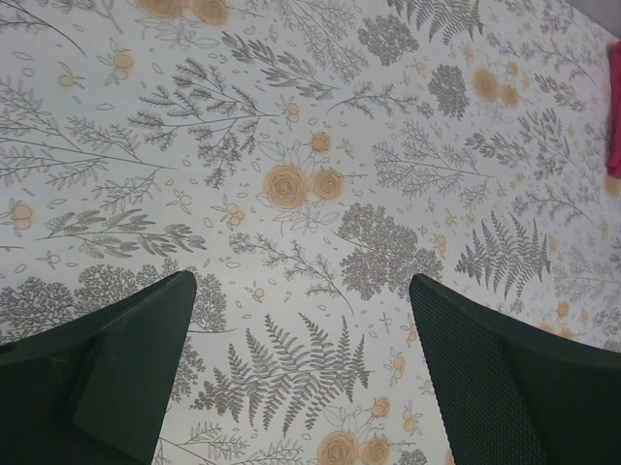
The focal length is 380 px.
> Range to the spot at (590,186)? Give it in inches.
That's 20.1 in.
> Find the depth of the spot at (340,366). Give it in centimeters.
Roughly 33.7 cm.
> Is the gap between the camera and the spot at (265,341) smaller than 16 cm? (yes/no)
No
